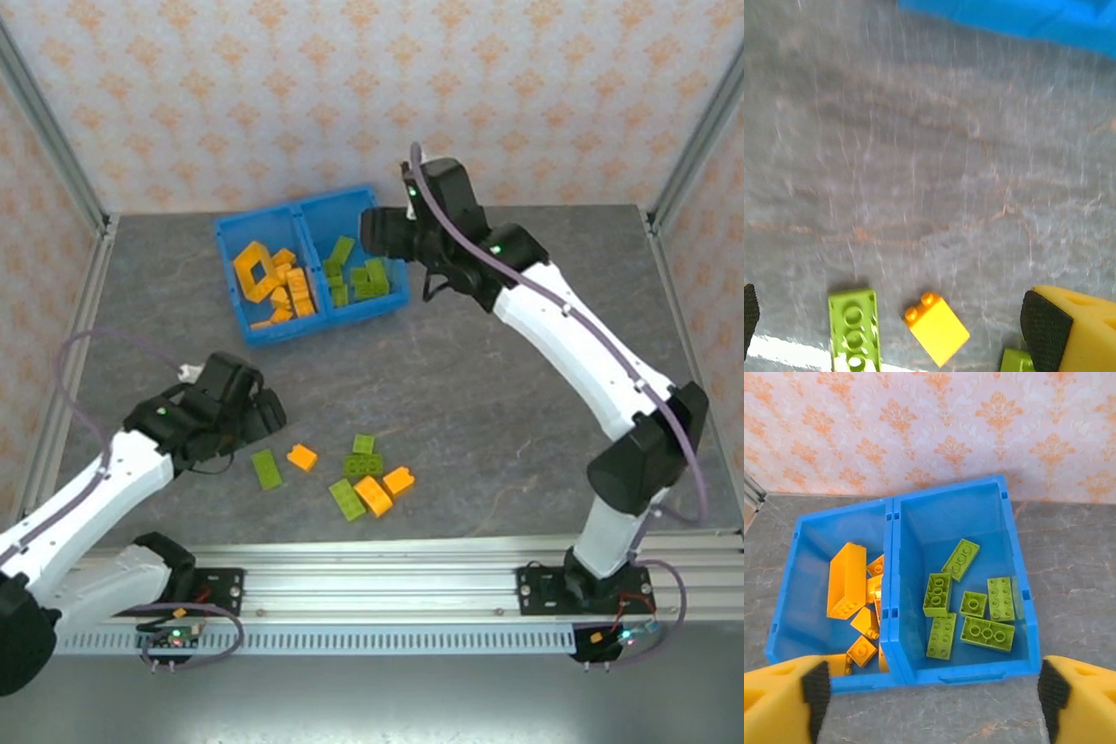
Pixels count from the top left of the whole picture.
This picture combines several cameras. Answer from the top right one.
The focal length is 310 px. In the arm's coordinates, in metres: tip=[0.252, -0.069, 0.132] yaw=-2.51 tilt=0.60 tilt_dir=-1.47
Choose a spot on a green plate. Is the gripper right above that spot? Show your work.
Green plate: pixel (853, 325)
Going straight down, the gripper lands at: (833, 247)
Gap right in the picture ≈ 0.011 m
Gap up in the picture ≈ -0.051 m
Picture right, in the arm's axes = (cos(yaw), sin(yaw)) = (cos(-2.51), sin(-2.51)) = (-0.807, -0.590)
Picture up, in the arm's axes = (-sin(yaw), cos(yaw)) = (0.590, -0.807)
Move = gap right × picture right + gap up × picture up = 0.011 × (-0.807, -0.590) + (-0.051) × (0.590, -0.807) = (-0.039, 0.035) m
Goal = tip + move = (0.252, -0.069) + (-0.039, 0.035) = (0.213, -0.034) m
Length of the move = √((-0.039)² + 0.035²) = 0.052 m
Lined up (within 0.02 m)? 0.052 ≥ 0.02, so no
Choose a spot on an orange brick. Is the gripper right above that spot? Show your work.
Orange brick: pixel (936, 326)
Going straight down, the gripper lands at: (833, 247)
Gap right in the picture ≈ 0.070 m
Gap up in the picture ≈ -0.059 m
Picture right, in the arm's axes = (cos(yaw), sin(yaw)) = (cos(-2.51), sin(-2.51)) = (-0.807, -0.590)
Picture up, in the arm's axes = (-sin(yaw), cos(yaw)) = (0.590, -0.807)
Move = gap right × picture right + gap up × picture up = 0.070 × (-0.807, -0.590) + (-0.059) × (0.590, -0.807) = (-0.091, 0.006) m
Goal = tip + move = (0.252, -0.069) + (-0.091, 0.006) = (0.161, -0.063) m
Length of the move = √((-0.091)² + 0.006²) = 0.091 m
Lined up (within 0.02 m)? 0.091 ≥ 0.02, so no
